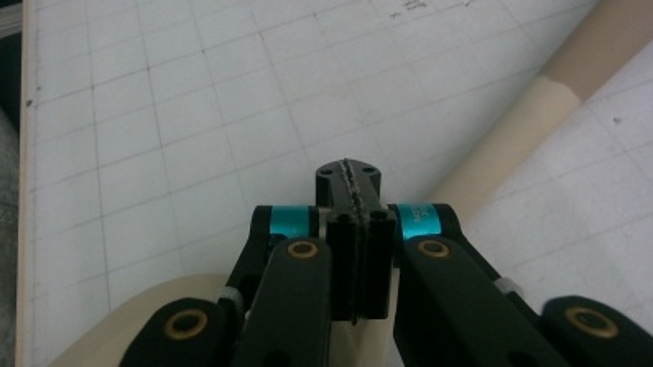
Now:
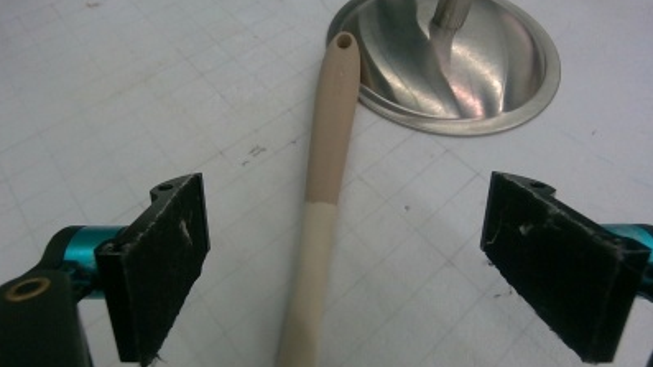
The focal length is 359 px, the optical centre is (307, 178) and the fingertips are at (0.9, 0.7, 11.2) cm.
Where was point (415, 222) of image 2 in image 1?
[624, 141]
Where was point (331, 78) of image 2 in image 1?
out of view
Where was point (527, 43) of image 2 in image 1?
out of view
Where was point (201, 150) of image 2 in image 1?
out of view
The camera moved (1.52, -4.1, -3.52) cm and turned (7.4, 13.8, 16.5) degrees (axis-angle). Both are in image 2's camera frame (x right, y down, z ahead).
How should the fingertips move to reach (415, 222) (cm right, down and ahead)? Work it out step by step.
Match in image 1: (624, 141)
Lens distortion: small
Without the rotation = (624, 141) rotated by (-7.4, -13.8, -16.5) degrees = (480, 126)
Parallax in y = 126 − 222 = -96 px
Pixels from centre = 126 − 178 = -52 px
Depth = (focal length × move down − pixels from centre × move ahead) / parallax = (359 × (-4.1) − (-52) × (-3.52)) / (-96) = (-1471.9 − 183.04) / (-96) = -1654.94 / (-96) = 17.2 cm
Right of the camera = (x − centre x) × depth / focal length = (415 − 307) × 17.2 / 359 = 5.2 cm
Down from the camera = (y − centre y) × depth / focal length = (222 − 178) × 17.2 / 359 = 2.1 cm
From the fingertips = (right, down, depth) − fingertips = (5.2, 2.1, 17.2) − (0.9, 0.7, 11.2) = (4.3, 1.4, 6.0) cm
Between the fingers? no
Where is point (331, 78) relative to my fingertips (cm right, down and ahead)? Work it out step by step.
Match in image 1: out of view, so can't triangulate
Depth ≈ 19.7 cm
Right of the camera = (x − centre x) × depth / focal length = (331 − 307) × 19.7 / 359 = 1.3 cm
Down from the camera = (y − centre y) × depth / focal length = (78 − 178) × 19.7 / 359 = -5.5 cm
From the fingertips = (right, down, depth) − fingertips = (1.3, -5.5, 19.7) − (0.9, 0.7, 11.2) = (0.4, -6.2, 8.5) cm
Between the fingers? no
